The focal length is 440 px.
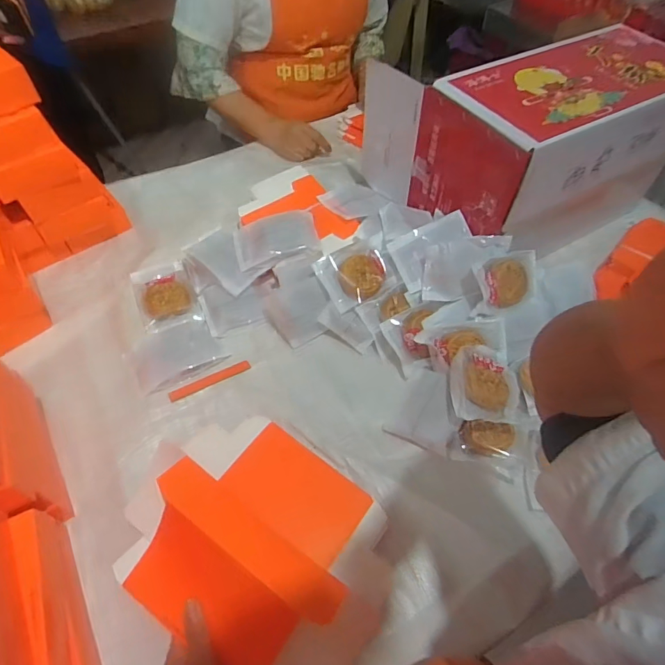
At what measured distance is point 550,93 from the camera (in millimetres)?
616

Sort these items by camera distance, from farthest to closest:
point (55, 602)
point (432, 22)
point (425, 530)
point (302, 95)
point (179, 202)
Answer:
point (432, 22) > point (302, 95) > point (179, 202) > point (425, 530) > point (55, 602)

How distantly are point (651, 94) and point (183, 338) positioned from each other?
74.8 cm

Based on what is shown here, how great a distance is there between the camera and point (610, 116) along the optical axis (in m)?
0.581

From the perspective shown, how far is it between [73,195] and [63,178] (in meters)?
0.033

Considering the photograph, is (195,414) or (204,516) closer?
(204,516)

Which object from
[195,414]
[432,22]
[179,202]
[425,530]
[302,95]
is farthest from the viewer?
[432,22]

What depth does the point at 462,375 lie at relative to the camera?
573 millimetres

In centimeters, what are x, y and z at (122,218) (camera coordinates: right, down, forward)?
(-38.7, -20.9, 81.7)

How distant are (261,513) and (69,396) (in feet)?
1.119

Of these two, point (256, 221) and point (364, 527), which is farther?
point (256, 221)

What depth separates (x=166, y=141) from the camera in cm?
213.3

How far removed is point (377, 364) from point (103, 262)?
0.513 metres

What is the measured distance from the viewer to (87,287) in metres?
0.744

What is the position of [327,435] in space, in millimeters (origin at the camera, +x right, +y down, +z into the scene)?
(-6, 139, 599)

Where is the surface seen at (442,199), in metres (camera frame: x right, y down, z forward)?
(0.180, -0.217, 0.728)

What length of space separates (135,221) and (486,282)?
64.6 centimetres

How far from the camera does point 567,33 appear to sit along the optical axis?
2.744ft

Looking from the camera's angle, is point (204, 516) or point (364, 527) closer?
point (204, 516)

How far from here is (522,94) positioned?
1.995 ft

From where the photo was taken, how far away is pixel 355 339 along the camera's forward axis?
673 mm

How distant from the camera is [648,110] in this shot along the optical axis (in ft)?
1.998

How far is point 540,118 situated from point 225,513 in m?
0.608
